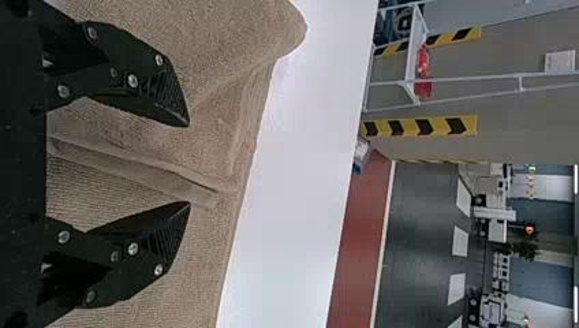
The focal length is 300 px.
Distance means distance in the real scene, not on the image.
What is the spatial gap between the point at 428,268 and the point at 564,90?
132.18 inches

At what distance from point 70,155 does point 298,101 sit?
0.821ft

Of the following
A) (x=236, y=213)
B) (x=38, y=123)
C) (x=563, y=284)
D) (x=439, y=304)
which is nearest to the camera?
(x=38, y=123)

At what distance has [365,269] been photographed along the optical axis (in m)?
2.597

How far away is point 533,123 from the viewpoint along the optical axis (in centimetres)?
161.0

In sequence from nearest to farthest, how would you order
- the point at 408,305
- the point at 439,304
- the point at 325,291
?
the point at 325,291, the point at 408,305, the point at 439,304

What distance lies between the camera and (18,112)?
95mm

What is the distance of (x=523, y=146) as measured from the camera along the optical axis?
1889 millimetres

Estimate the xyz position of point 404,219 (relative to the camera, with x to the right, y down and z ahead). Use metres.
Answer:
(1.263, 0.644, 3.367)

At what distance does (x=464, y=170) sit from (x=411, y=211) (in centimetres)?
336.4

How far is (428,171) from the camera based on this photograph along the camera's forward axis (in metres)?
4.079

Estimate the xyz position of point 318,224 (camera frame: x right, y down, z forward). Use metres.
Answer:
(0.035, 0.088, 0.419)

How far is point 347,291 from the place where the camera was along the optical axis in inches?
93.41

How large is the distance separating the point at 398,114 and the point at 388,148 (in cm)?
45.9

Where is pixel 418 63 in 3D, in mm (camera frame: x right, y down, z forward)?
(770, -613, 1824)

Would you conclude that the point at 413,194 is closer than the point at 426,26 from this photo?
No

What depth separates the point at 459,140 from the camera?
1.975 m

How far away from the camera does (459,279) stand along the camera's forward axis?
6.278 metres

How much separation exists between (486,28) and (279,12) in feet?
7.071

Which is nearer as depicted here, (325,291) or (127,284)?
(127,284)

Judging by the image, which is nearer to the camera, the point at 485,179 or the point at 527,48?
the point at 527,48

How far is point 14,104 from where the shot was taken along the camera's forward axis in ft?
0.311

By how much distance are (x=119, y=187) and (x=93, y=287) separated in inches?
4.24
